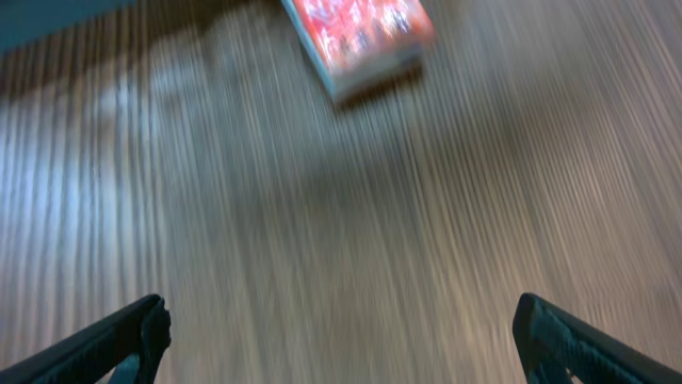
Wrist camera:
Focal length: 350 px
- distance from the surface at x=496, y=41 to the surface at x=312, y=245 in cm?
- 14.0 cm.
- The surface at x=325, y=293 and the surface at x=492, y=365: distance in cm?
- 7.9 cm.
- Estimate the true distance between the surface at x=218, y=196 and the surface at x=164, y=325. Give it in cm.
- 8.1 cm.
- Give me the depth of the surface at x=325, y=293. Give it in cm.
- 15.8 cm.
